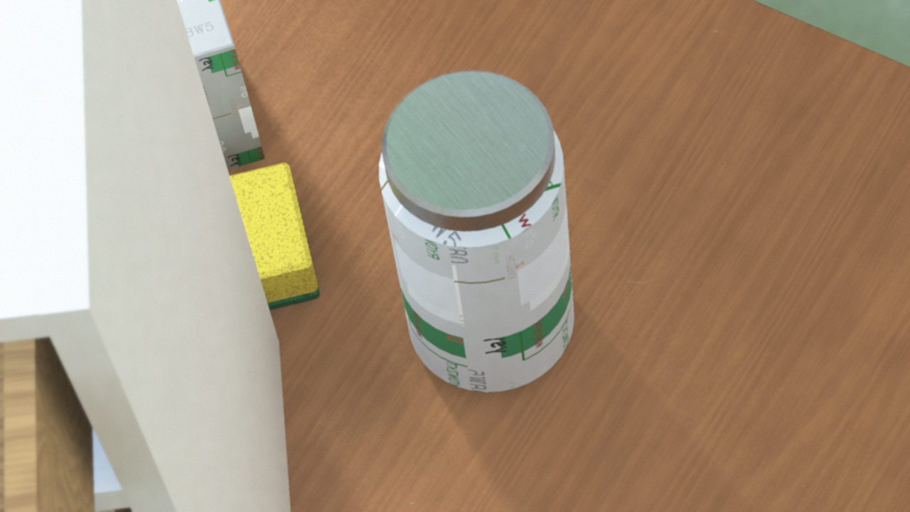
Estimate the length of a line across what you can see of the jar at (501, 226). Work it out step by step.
Physical size ~ 7.1 cm
Edge pixels: (393, 248), (567, 213)
Apparent size = sqrt((567 - 393)**2 + (248 - 213)**2) = 177 px
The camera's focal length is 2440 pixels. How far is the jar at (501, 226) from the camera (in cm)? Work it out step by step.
Distance = focal length * physical size / apparent size = 2440 * 7.1 / 177 = 97.9 cm
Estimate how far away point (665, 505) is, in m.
1.02
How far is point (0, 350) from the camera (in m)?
0.70
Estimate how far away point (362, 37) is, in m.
1.15
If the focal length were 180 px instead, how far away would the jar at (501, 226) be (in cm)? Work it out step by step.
Distance = focal length * physical size / apparent size = 180 * 7.1 / 177 = 7.2 cm
